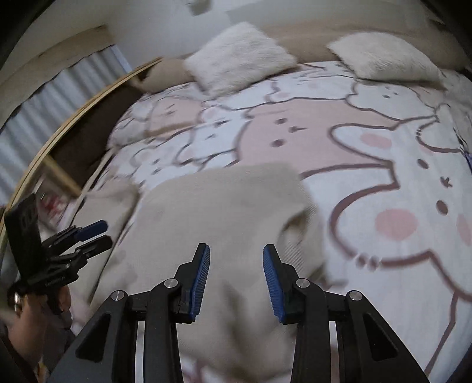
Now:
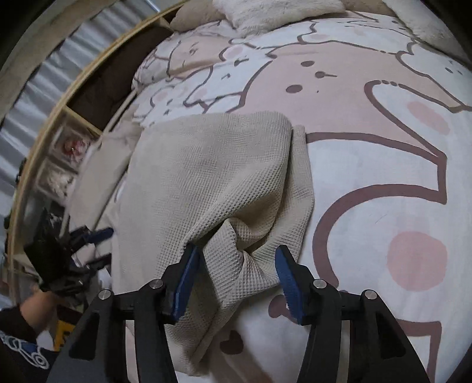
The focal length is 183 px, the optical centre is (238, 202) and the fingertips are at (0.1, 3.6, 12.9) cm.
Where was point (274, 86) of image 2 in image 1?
[261, 143]
